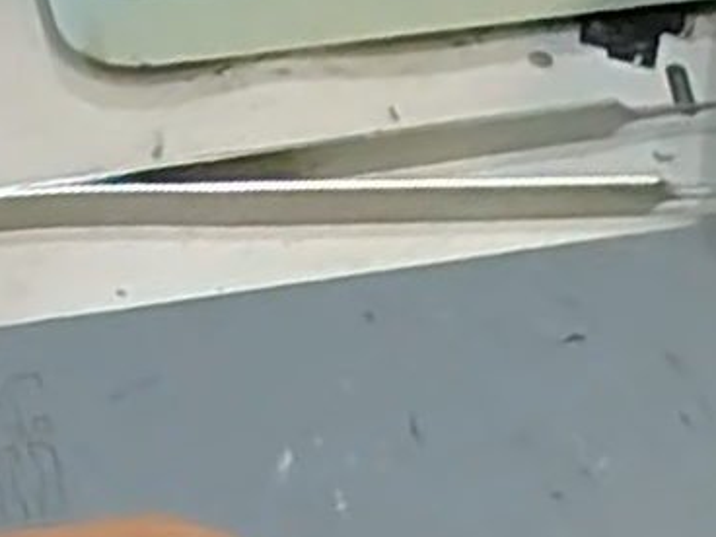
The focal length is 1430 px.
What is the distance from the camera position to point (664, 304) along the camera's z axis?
24.1cm

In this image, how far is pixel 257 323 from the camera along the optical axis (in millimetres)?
226

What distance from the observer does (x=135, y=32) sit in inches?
10.14

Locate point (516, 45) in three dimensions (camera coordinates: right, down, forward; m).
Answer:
(0.031, -0.044, 0.289)

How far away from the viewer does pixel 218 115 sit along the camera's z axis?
0.872 feet

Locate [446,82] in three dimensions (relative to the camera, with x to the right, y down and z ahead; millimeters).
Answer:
(17, -36, 279)

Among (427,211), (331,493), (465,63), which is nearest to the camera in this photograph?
(331,493)

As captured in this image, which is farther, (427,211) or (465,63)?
(465,63)

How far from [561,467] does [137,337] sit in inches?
2.62

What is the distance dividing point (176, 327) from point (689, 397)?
7.9cm

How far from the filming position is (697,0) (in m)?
0.299

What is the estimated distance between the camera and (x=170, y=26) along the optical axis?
0.258 meters

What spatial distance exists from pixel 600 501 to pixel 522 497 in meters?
0.011

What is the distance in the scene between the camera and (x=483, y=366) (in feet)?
0.745

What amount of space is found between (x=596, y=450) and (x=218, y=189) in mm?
74

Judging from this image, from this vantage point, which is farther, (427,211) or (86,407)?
(427,211)

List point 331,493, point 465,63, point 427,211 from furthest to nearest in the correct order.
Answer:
point 465,63
point 427,211
point 331,493

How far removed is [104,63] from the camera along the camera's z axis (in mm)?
260

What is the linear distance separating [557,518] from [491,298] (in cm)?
4.0

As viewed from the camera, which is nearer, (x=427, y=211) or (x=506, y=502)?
(x=506, y=502)

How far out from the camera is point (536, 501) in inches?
8.41

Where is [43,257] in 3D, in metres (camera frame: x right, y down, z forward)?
(-0.053, -0.002, 0.237)

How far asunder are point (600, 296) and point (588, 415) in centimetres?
2.4
